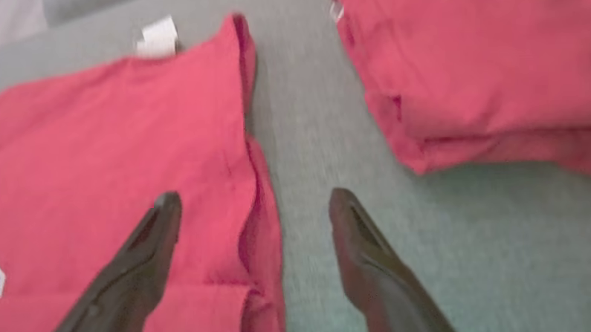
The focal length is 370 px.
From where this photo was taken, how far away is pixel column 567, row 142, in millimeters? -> About 148 mm
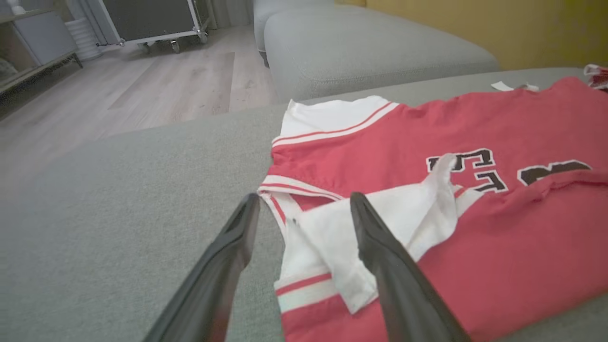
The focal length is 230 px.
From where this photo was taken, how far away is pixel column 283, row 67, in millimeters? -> About 727 mm
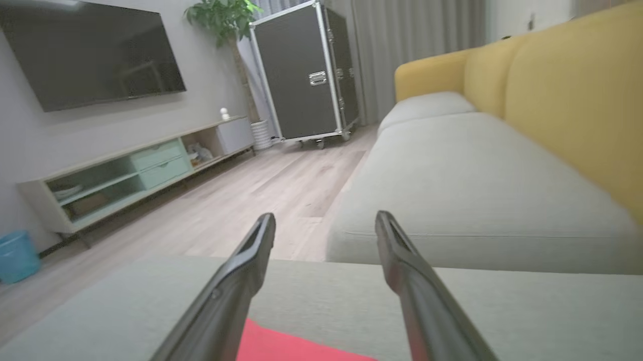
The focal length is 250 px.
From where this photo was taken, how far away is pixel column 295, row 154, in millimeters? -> About 2708 mm
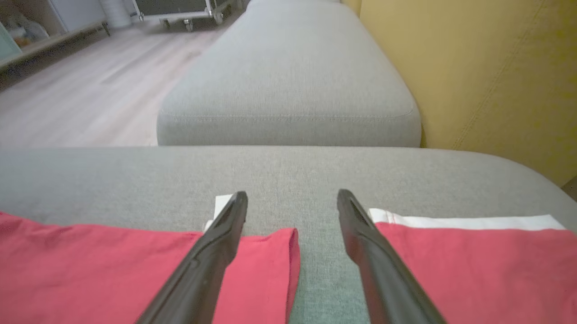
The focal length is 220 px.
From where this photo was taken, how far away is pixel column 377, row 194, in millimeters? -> About 231 mm
